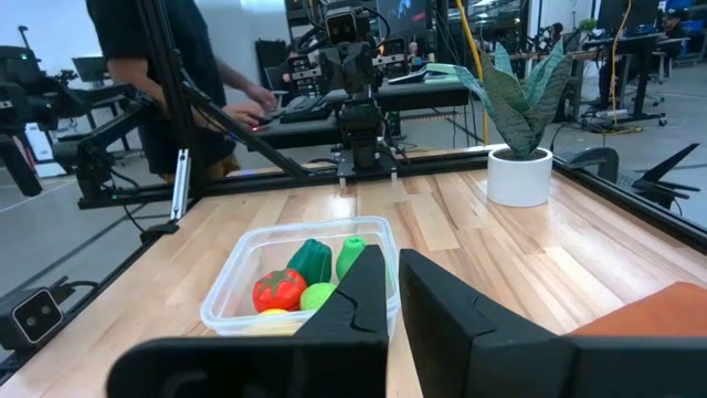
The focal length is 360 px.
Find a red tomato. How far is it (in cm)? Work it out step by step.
Position in the image: (278, 289)
Endpoints: (253, 291), (305, 289)
Span in the image = √((305 - 253)² + (291 - 289)²) = 52 px
Actual span ≈ 5.2 cm
Distance from the camera = focal length × actual span / span in the image = 360 × 5.2 / 52 = 36.0 cm
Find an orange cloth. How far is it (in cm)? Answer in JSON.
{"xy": [666, 315], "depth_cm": 30.8}
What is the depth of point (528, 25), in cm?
444.2
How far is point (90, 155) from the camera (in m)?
0.728
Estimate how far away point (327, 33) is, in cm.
55.4
